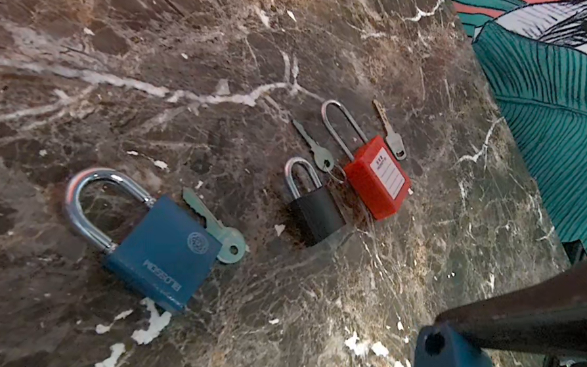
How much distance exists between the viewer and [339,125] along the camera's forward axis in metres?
0.34

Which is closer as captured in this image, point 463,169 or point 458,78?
point 463,169

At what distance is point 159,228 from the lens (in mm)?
206

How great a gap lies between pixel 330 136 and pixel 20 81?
17.7 cm

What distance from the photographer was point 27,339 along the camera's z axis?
0.18 metres

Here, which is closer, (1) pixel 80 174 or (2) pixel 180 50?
(1) pixel 80 174

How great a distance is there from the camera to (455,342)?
0.12 meters

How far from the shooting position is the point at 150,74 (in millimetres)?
252

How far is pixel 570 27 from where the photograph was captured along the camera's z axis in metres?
0.58

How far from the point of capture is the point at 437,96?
468mm

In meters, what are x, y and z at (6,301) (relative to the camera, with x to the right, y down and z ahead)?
(-0.096, 0.040, 0.178)

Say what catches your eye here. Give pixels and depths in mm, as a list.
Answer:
- red padlock (377, 178): 308 mm
- small black padlock (316, 208): 273 mm
- key (217, 232): 238 mm

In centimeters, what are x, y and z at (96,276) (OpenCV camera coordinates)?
(-7.6, 3.6, 19.8)

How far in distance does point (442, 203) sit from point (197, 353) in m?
0.27

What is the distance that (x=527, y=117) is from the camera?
0.65m

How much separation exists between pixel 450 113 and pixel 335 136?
0.22 m

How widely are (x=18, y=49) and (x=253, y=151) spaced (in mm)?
110

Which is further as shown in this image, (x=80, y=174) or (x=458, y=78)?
(x=458, y=78)
